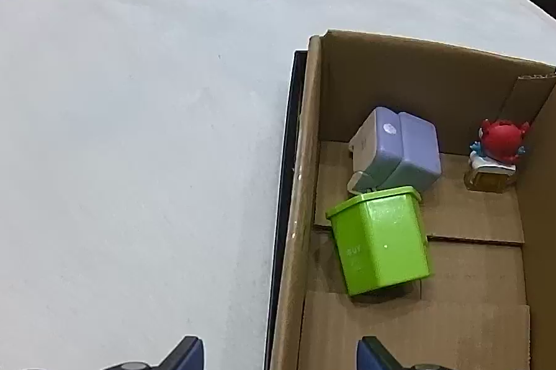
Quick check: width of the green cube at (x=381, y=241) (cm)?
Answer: In reality, the green cube at (x=381, y=241) is 4.4 centimeters wide.
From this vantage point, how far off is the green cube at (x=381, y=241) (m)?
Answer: The green cube at (x=381, y=241) appears at a camera distance of 0.220 meters.
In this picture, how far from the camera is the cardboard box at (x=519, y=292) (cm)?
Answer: In camera coordinates, the cardboard box at (x=519, y=292) has a depth of 24.9 centimeters.
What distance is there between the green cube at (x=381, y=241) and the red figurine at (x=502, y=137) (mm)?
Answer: Measured in 3D, the distance from the green cube at (x=381, y=241) to the red figurine at (x=502, y=137) is 101 millimeters.
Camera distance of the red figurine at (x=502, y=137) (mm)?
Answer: From where the picture was taken, the red figurine at (x=502, y=137) is about 241 millimeters away.
